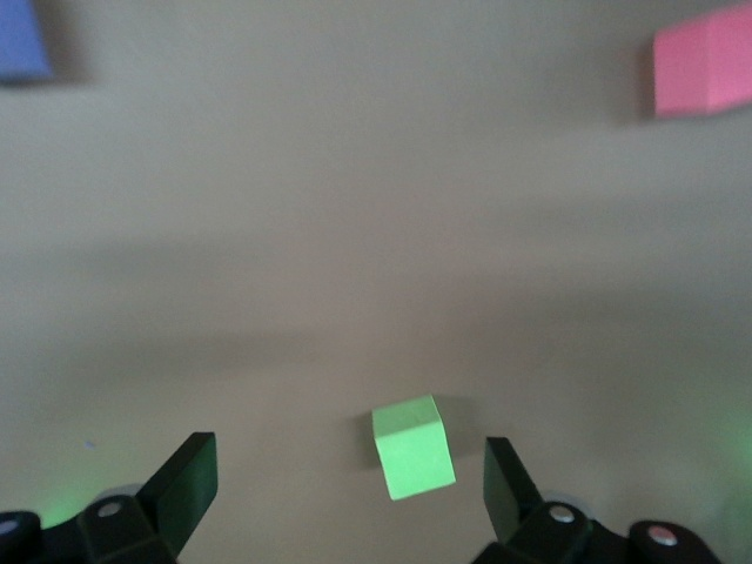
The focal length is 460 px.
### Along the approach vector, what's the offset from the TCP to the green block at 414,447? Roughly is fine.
0.22 m.

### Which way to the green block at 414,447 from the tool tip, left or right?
Easy: right.

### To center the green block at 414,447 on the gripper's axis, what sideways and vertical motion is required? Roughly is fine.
The gripper should go 0.04 m to the right and 0.09 m down.

